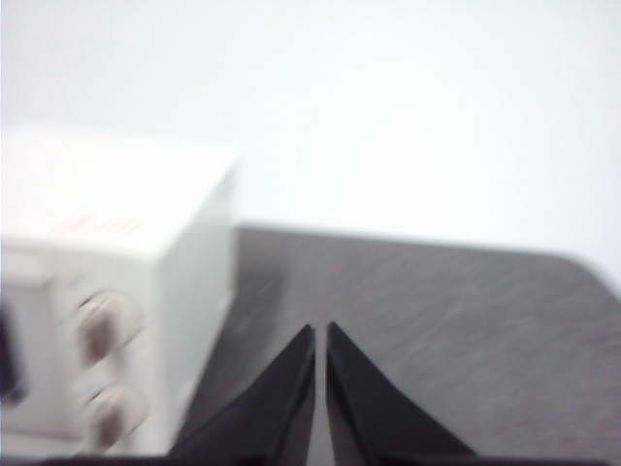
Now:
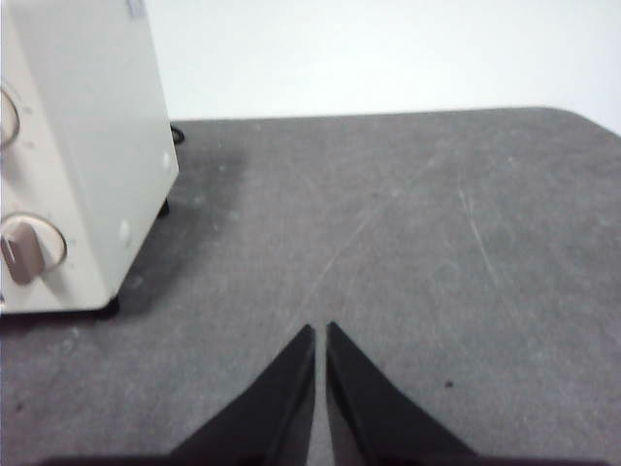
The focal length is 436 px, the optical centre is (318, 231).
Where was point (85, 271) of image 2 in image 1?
[154, 438]
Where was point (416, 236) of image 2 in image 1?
[436, 404]
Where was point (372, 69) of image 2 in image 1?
[408, 203]
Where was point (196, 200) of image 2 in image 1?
[239, 327]
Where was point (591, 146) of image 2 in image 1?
[605, 311]
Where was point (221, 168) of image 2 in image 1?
[262, 291]
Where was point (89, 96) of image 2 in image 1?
[184, 293]
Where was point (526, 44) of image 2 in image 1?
[552, 200]
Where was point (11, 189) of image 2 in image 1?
[112, 375]
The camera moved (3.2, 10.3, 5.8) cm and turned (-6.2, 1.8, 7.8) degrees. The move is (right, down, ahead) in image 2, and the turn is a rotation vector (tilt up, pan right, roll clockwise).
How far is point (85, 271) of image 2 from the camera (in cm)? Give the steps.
Match in image 1: (154, 438)
Lens distortion: small
Corrected for the turn = (154, 438) rotated by (6.2, -1.8, -7.8) degrees = (172, 405)
Shift in y = 405 - 271 = 134 px
Pixels from centre = 405 - 231 = 174 px
Depth = (focal length * move down - pixels from centre * move ahead) / shift = (436 * 10.3 - 174 * 5.8) / 134 = (4490.8 - 1009.2) / 134 = 3481.6 / 134 = 26.0 cm
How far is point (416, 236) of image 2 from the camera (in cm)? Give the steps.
Match in image 1: (436, 404)
Lens distortion: small
Corrected for the turn = (436, 404) rotated by (6.2, -1.8, -7.8) degrees = (436, 335)
Shift in y = 335 - 236 = 99 px
Pixels from centre = 335 - 231 = 104 px
Depth = (focal length * move down - pixels from centre * move ahead) / shift = (436 * 10.3 - 104 * 5.8) / 99 = (4490.8 - 603.2) / 99 = 3887.6 / 99 = 39.3 cm
